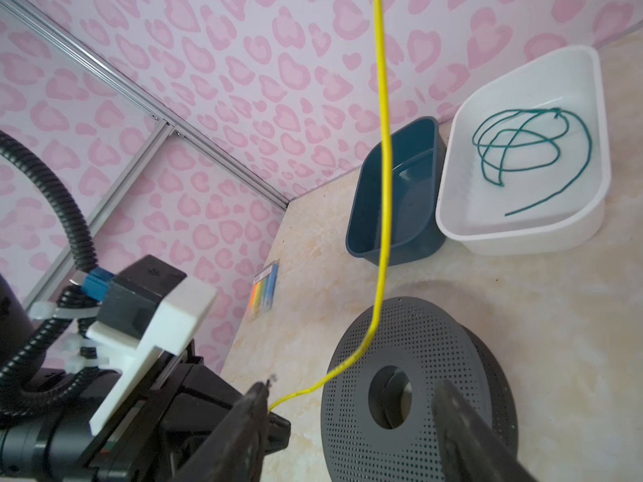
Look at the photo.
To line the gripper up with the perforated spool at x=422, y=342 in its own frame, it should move 77 millimetres to the right and 122 millimetres down.
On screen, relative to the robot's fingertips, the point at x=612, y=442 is lower.
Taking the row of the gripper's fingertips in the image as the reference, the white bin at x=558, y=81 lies above it.
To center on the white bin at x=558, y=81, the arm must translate right.
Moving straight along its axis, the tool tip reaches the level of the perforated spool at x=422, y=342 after 141 millimetres.
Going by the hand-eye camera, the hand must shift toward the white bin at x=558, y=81 up.
